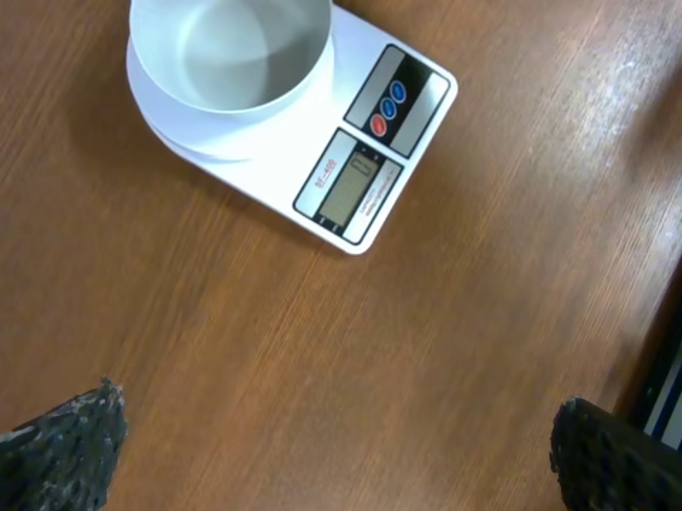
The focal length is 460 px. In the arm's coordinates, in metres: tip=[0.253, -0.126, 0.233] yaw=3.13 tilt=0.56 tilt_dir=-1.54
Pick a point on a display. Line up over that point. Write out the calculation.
Display: at (360, 171)
Where the gripper would land: (352, 336)
Gap right in the image ≈ 0.005 m
Gap up in the image ≈ 0.119 m
Image right, in the arm's axes = (cos(yaw), sin(yaw)) = (cos(3.13), sin(3.13)) = (-1.000, 0.012)
Image up, in the arm's axes = (-sin(yaw), cos(yaw)) = (-0.012, -1.000)
Move = gap right * image right + gap up * image up = 0.005 * (-1.000, 0.012) + 0.119 * (-0.012, -1.000) = (-0.006, -0.119) m
New position = tip + move = (0.253, -0.126) + (-0.006, -0.119) = (0.247, -0.245) m
Length of the move = sqrt((-0.006)^2 + (-0.119)^2) = 0.119 m
Already lined up (within 0.02 m)? 0.119 >= 0.02, so no
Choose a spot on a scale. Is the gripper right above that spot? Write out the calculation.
Scale: at (321, 161)
Where the gripper would land: (352, 336)
Gap right in the image ≈ -0.023 m
Gap up in the image ≈ 0.125 m
Image right, in the arm's axes = (cos(yaw), sin(yaw)) = (cos(3.13), sin(3.13)) = (-1.000, 0.012)
Image up, in the arm's axes = (-sin(yaw), cos(yaw)) = (-0.012, -1.000)
Move = gap right * image right + gap up * image up = -0.023 * (-1.000, 0.012) + 0.125 * (-0.012, -1.000) = (0.021, -0.125) m
New position = tip + move = (0.253, -0.126) + (0.021, -0.125) = (0.274, -0.251) m
Length of the move = sqrt(0.021^2 + (-0.125)^2) = 0.127 m
Lined up (within 0.02 m)? 0.127 >= 0.02, so no
